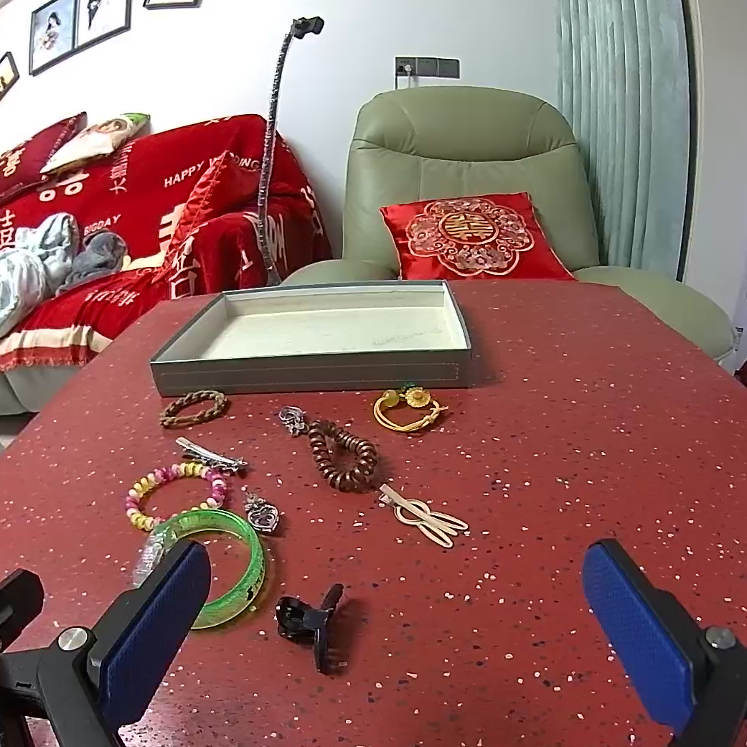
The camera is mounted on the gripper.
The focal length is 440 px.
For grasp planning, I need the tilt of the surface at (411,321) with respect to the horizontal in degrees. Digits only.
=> 1
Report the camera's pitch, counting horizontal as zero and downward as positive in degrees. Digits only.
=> 27
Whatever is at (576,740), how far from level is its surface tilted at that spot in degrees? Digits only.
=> 0
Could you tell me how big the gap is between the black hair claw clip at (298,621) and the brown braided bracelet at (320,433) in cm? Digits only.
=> 8.1
